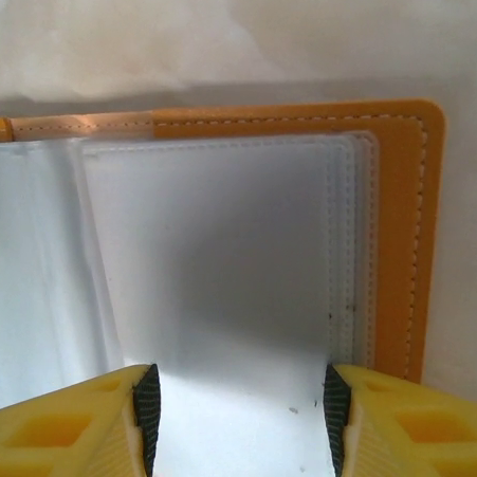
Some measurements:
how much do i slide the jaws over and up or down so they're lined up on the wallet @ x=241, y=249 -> Left: 0.0 cm, up: 2.8 cm
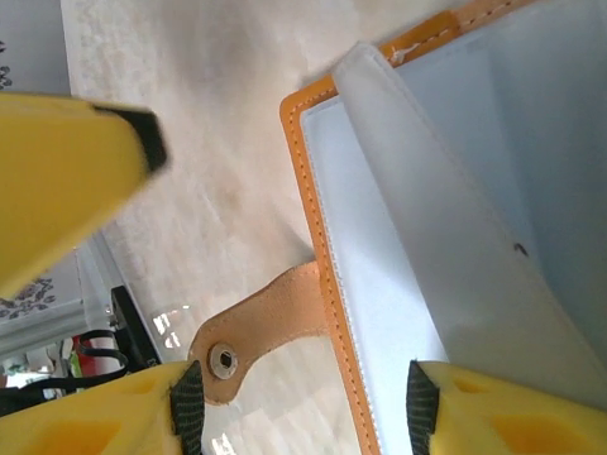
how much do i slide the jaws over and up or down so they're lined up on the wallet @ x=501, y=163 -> Right: 3.0 cm, up: 4.3 cm
